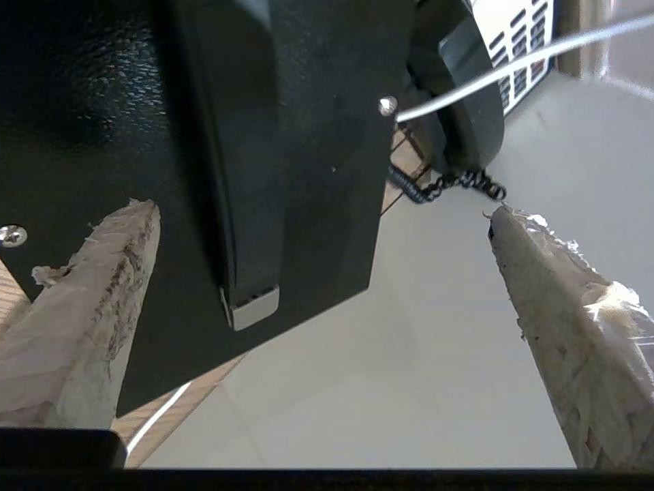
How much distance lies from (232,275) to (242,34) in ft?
0.33

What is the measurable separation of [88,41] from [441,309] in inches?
15.63

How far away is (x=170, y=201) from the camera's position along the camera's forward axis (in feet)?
0.52

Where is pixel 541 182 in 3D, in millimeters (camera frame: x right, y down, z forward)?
(205, -61, 443)

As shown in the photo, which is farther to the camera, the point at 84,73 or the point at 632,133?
the point at 632,133

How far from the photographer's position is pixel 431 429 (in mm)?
418

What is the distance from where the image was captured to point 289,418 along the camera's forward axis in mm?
484

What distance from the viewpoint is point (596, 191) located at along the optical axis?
0.42 m

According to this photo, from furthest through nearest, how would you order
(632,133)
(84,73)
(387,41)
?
(632,133), (387,41), (84,73)

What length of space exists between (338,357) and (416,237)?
155 millimetres

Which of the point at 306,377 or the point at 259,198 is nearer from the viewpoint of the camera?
the point at 259,198

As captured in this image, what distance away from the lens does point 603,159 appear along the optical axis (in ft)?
1.39

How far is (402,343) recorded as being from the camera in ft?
1.50

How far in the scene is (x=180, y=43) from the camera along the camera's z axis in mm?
124

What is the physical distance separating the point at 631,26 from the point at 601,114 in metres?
0.09

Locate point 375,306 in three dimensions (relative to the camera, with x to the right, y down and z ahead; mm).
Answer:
(51, 66, 483)

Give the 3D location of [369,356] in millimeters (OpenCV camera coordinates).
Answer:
(43, 116, 467)

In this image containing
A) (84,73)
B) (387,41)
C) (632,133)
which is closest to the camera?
(84,73)

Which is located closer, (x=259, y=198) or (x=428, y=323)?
(x=259, y=198)

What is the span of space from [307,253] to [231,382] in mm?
367

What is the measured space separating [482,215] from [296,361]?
0.26 m

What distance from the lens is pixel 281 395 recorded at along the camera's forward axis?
0.50 meters

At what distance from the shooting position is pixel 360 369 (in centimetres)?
46.7
